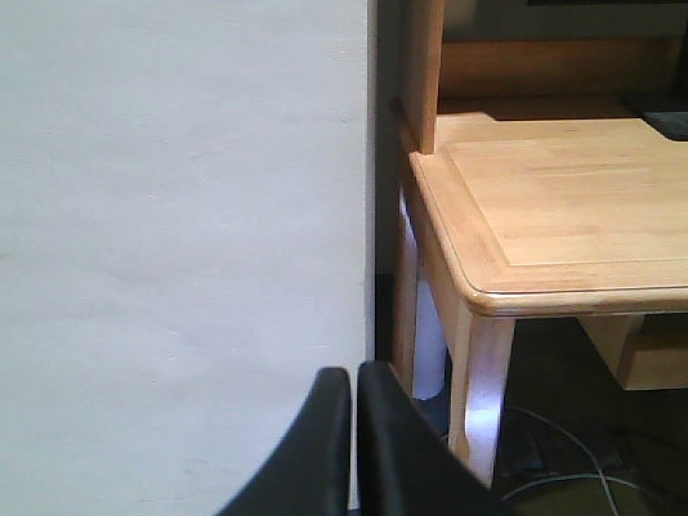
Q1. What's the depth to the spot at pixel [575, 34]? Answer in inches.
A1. 36.6

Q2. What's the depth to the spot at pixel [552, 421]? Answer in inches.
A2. 54.3

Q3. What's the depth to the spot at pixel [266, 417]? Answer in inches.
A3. 37.0

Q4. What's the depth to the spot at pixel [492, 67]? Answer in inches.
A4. 36.2

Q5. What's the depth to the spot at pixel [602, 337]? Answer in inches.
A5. 23.4

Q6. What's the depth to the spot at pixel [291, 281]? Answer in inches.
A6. 32.4

